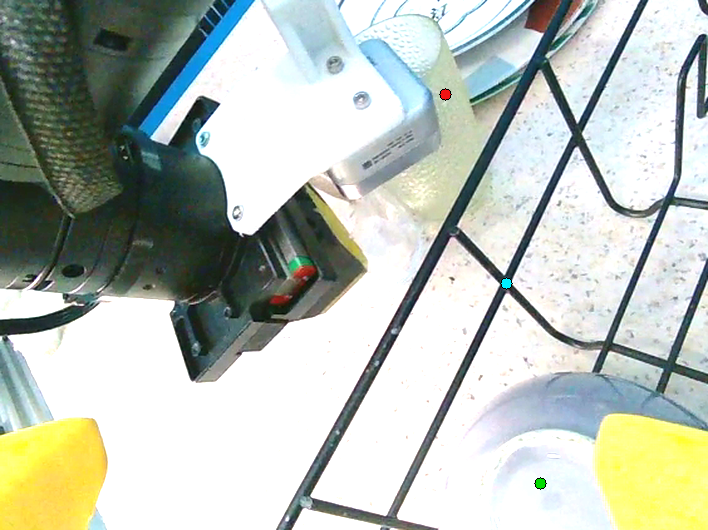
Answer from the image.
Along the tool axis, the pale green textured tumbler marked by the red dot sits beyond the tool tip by 19.5 centimeters.
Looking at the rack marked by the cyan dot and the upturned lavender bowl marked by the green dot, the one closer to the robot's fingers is the upturned lavender bowl.
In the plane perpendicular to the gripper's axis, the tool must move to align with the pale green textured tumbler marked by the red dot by 5.2 centimeters right and 3.7 centimeters up.
